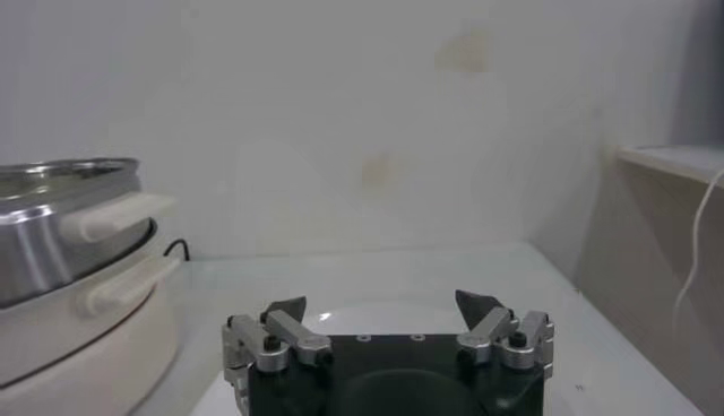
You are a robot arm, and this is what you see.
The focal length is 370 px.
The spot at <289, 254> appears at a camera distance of 26.3in.
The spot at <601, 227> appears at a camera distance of 25.4in.
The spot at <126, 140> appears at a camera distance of 23.9in.
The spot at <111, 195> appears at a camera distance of 12.9in.
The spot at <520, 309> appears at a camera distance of 18.5in.
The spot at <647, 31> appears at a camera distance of 21.3in.
